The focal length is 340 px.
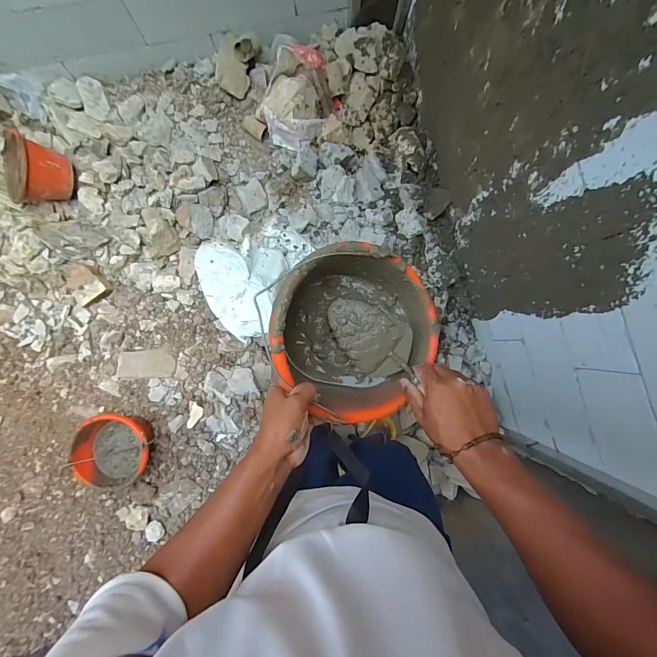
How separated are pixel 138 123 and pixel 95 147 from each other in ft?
0.63

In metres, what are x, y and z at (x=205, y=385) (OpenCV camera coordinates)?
(-0.458, 0.214, 1.287)

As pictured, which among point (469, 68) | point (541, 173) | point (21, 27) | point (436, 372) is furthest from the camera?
point (21, 27)

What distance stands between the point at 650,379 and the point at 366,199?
1068mm

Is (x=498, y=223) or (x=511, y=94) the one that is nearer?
(x=511, y=94)

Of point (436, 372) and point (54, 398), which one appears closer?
point (436, 372)

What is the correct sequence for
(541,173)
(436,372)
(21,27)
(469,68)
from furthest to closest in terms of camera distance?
(21,27) > (469,68) > (541,173) > (436,372)

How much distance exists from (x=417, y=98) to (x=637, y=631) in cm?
166.4

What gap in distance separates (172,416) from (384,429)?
2.616ft

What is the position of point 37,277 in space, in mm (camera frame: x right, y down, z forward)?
(-1143, -200, 1353)

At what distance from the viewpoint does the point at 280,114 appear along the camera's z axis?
1334mm

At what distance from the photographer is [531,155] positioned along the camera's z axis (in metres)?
0.89

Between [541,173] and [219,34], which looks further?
[219,34]

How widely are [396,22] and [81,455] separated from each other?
6.567ft

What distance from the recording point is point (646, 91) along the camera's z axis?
0.58 m

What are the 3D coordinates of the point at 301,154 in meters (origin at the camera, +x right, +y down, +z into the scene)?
(-0.108, -0.711, 1.404)

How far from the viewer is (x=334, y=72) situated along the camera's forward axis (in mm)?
1381

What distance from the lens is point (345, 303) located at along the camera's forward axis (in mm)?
485

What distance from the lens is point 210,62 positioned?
4.687ft

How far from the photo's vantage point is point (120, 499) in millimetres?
1262

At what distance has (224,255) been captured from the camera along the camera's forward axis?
1294mm

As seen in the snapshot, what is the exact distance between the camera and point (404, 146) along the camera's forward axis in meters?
1.37

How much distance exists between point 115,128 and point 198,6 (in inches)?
21.45
